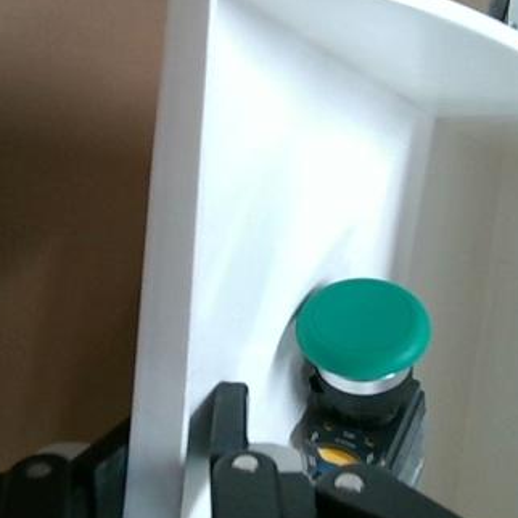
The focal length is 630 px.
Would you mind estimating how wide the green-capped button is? 0.039 m
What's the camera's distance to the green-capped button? 0.185 m
